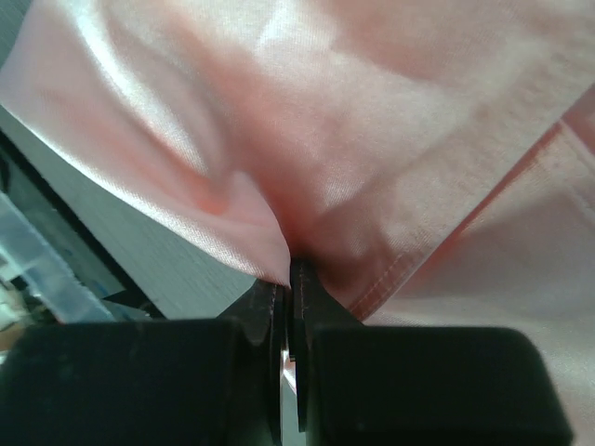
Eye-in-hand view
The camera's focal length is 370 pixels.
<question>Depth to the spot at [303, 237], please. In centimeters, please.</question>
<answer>It's roughly 13.0 centimeters from the lens.</answer>
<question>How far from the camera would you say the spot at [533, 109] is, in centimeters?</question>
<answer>The camera is 7.2 centimeters from the spot at [533, 109].</answer>
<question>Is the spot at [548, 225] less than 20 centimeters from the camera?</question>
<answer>Yes</answer>
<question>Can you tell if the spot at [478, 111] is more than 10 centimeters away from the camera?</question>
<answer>No</answer>
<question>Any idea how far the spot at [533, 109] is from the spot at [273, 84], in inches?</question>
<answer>Roughly 2.5 inches in a straight line.</answer>
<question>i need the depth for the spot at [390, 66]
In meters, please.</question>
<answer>I'd estimate 0.082 meters.</answer>
